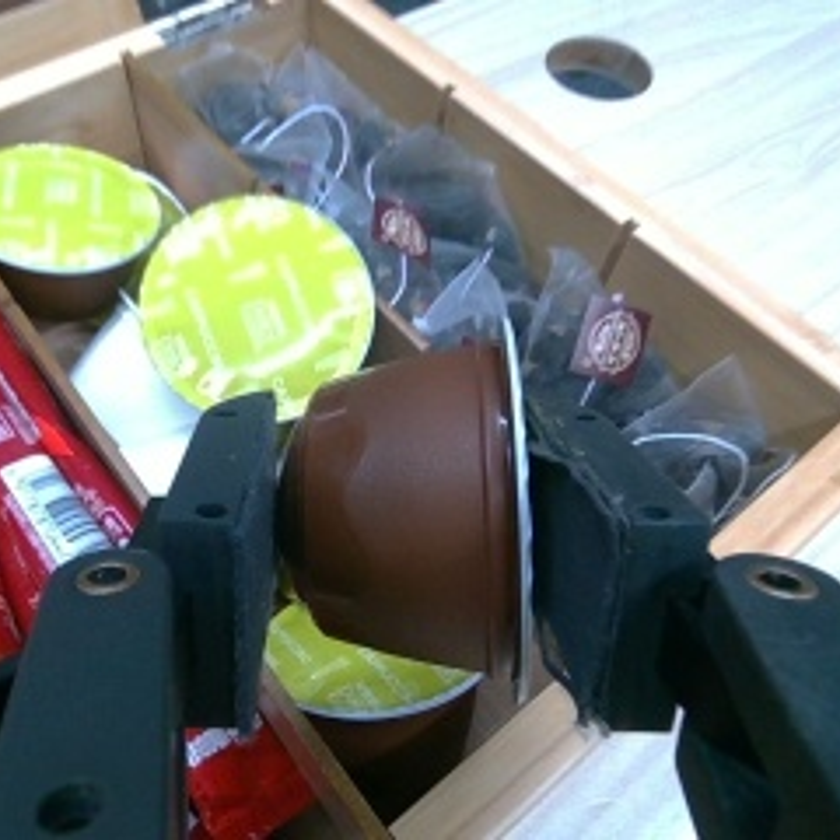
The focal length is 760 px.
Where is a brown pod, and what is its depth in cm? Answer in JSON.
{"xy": [397, 512], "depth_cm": 8.9}
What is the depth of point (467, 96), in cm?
22.5
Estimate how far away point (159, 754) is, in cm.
5.1
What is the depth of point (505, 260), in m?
0.225
